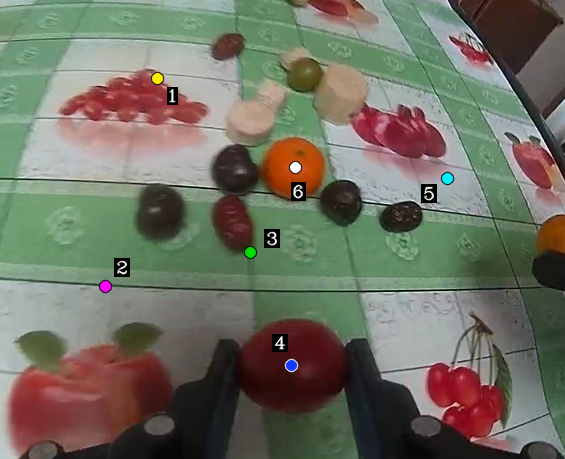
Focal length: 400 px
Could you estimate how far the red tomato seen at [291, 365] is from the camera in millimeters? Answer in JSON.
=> {"estimate_mm": 101}
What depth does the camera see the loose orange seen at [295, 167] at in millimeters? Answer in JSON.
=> {"estimate_mm": 207}
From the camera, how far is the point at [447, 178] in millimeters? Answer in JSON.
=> {"estimate_mm": 280}
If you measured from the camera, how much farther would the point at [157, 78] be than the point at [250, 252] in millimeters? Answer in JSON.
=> {"estimate_mm": 46}
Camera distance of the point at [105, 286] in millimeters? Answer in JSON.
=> {"estimate_mm": 170}
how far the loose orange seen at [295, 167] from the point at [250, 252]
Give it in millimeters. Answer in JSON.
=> {"estimate_mm": 50}
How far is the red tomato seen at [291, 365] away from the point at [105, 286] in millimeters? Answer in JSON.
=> {"estimate_mm": 110}
